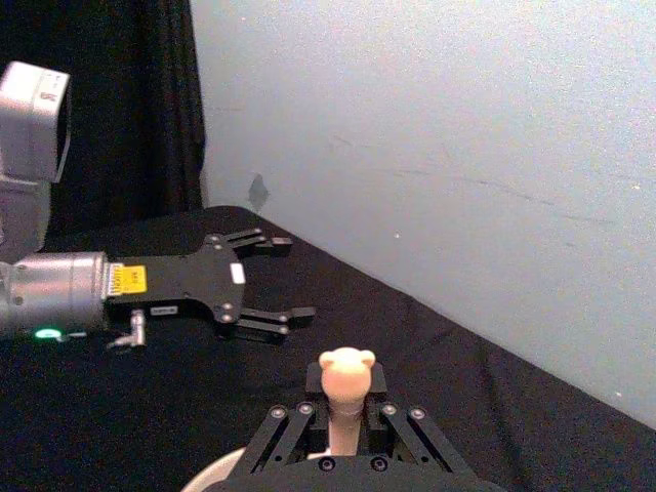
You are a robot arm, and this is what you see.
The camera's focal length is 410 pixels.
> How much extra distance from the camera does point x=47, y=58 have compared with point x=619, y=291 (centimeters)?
33.6
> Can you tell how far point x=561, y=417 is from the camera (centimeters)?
37.5
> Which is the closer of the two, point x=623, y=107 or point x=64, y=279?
point x=64, y=279
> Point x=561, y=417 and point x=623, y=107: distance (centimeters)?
28.3
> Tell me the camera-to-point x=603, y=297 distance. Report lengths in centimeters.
38.6
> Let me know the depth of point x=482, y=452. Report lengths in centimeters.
33.6
